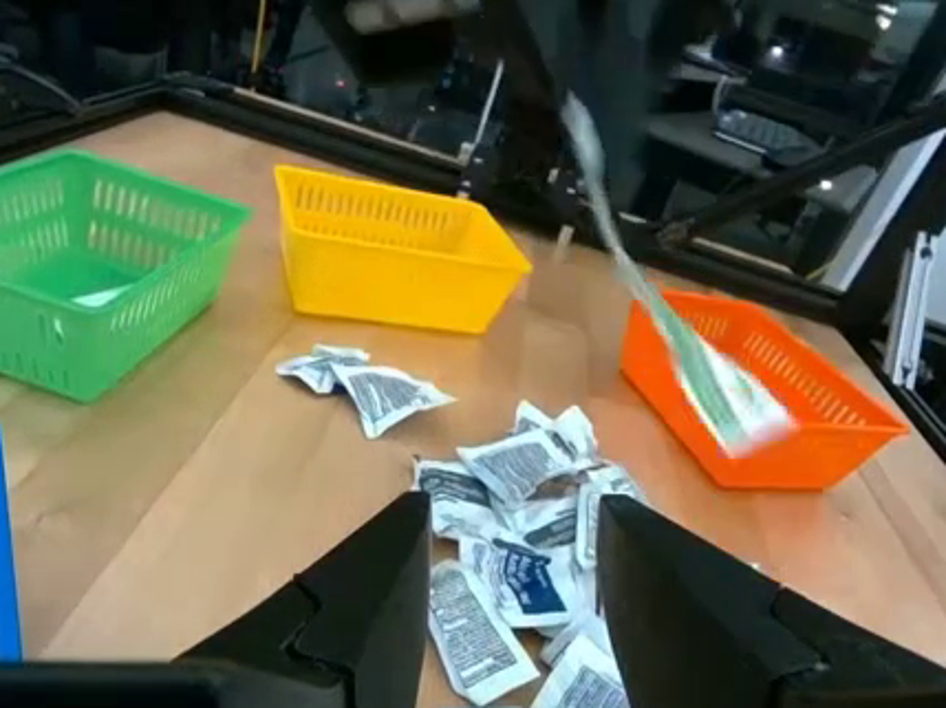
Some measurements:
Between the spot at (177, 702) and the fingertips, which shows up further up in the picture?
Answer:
The fingertips
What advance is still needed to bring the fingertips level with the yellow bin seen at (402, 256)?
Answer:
Approx. 31.8 centimetres
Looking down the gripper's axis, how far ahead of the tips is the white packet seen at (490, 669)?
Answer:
Approx. 10.1 centimetres
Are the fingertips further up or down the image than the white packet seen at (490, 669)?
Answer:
Up
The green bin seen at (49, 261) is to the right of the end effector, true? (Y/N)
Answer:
N
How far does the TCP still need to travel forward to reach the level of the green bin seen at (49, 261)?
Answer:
Approx. 29.8 centimetres
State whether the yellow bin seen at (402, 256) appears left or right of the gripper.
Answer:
Left
